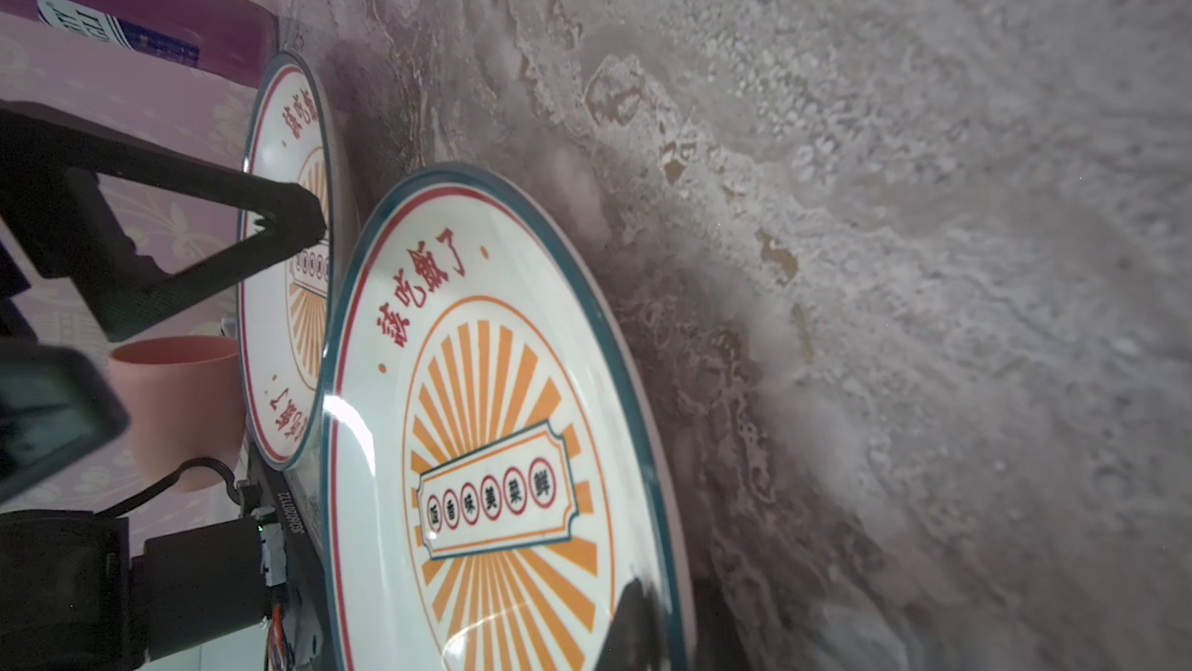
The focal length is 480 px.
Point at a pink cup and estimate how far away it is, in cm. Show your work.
Position in the image: (175, 377)
Endpoints: (168, 337), (190, 458)
Size in pixels = √((190 - 168)² + (458 - 337)²) = 123 px
True size ≈ 9.9 cm
Distance = focal length × true size / size in pixels = 480 × 9.9 / 123 = 38.6 cm
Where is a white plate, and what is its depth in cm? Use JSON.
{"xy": [500, 502], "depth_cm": 14.6}
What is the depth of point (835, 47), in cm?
8.6
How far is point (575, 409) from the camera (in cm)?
12.1
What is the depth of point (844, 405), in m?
0.09
